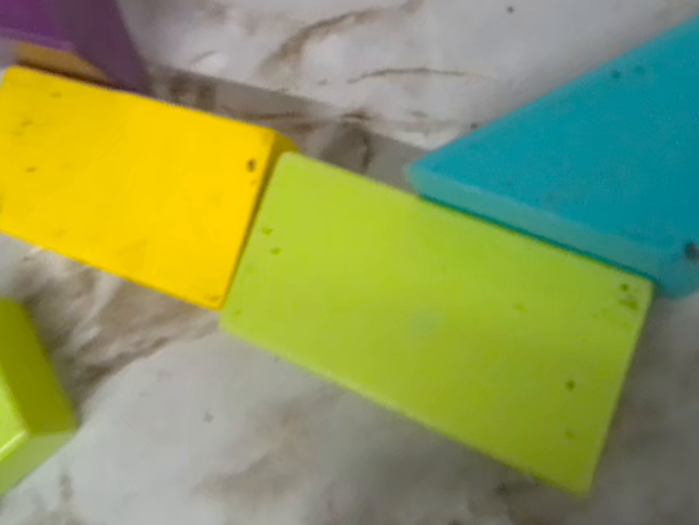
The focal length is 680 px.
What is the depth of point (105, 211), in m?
0.120
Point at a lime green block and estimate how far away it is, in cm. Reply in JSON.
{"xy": [454, 318], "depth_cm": 10.0}
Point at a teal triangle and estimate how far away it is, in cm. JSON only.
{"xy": [628, 166], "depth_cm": 8.3}
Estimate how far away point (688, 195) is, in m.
0.080
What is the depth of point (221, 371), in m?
0.125
